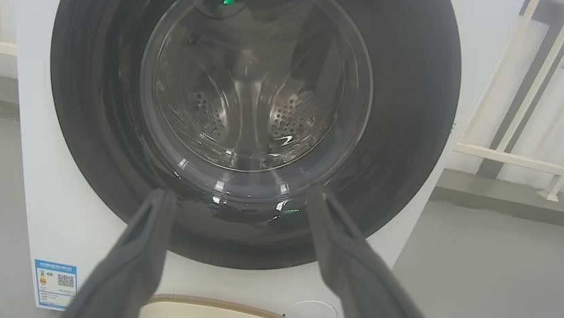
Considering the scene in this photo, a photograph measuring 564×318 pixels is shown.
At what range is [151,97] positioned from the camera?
410 mm

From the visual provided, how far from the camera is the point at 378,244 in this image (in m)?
0.543

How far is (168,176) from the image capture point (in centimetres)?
44.4

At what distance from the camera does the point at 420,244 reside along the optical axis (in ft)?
3.485

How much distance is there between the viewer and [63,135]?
1.219 feet

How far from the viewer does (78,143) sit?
378 millimetres

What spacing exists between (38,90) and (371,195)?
1.416ft

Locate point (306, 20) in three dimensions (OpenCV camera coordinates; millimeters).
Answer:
(30, -161, 387)

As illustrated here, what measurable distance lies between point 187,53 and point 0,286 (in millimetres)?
558

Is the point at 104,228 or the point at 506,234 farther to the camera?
the point at 506,234

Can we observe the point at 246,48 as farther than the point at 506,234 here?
No

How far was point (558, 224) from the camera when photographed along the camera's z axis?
4.576 ft

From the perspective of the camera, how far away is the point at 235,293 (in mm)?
567

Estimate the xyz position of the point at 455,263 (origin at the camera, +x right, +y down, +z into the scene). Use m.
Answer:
(0.491, 0.297, 1.020)

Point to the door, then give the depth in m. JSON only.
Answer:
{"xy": [100, 66], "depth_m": 0.351}

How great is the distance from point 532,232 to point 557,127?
1.444 feet

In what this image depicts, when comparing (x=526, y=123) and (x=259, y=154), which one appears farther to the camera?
(x=526, y=123)

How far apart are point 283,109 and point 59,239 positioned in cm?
38.1
